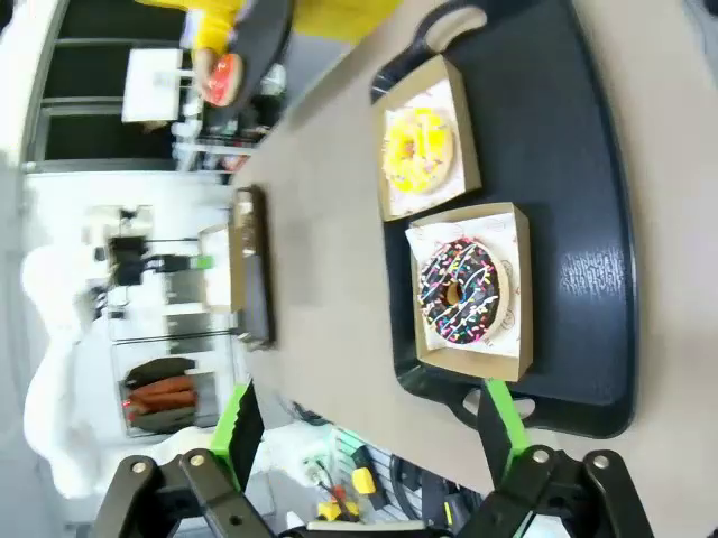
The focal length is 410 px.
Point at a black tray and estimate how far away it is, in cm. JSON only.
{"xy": [546, 148], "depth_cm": 30.3}
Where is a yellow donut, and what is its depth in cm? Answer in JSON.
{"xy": [420, 139], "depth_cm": 38.4}
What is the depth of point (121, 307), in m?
3.669
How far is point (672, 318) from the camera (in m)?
0.225
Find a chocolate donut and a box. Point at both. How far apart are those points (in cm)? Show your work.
Chocolate donut: at (460, 291), depth ≈ 35.6 cm
Box: at (427, 77), depth ≈ 37.9 cm
Offset in the image plane ≈ 21.9 cm
Depth offset = 37.9 − 35.6 = 2.3 cm
Straight-line distance = √(offset in the image plane² + depth offset²) = √(21.9² + 2.3²) = 22.0 cm
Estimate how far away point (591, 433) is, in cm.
25.7
